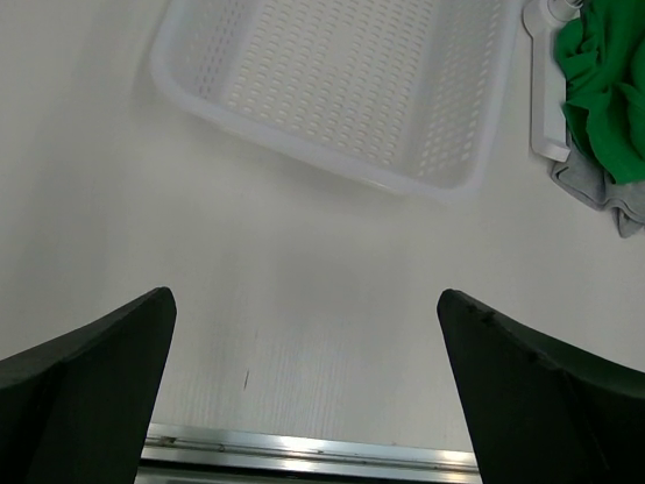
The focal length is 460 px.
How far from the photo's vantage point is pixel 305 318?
0.399 metres

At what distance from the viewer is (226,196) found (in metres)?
0.403

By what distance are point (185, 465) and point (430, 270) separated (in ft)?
0.894

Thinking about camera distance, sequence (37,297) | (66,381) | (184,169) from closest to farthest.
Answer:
(66,381) → (37,297) → (184,169)

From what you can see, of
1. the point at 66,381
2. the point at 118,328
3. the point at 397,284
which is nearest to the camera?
the point at 66,381

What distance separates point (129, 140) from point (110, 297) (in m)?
0.136

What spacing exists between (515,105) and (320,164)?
11.71 inches

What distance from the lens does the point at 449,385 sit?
1.379ft

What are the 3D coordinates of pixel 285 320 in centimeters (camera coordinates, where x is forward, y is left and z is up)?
(39.4, 3.2, -6.8)

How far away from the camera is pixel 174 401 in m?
0.360

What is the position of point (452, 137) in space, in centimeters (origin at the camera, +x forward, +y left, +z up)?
(39.5, -11.3, 9.1)

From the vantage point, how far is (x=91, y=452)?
0.092m

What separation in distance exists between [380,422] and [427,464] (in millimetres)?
58

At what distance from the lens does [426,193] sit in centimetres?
34.1

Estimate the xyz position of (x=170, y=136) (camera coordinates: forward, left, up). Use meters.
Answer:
(0.401, 0.135, 0.094)

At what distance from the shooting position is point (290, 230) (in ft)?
1.350

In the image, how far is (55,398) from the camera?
0.078m

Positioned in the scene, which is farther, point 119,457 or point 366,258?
point 366,258

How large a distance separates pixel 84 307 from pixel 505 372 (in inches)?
13.59

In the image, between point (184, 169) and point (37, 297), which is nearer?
point (37, 297)

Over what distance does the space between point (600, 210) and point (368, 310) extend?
0.298 meters

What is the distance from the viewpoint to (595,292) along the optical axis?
482 millimetres

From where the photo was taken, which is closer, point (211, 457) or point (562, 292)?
point (211, 457)
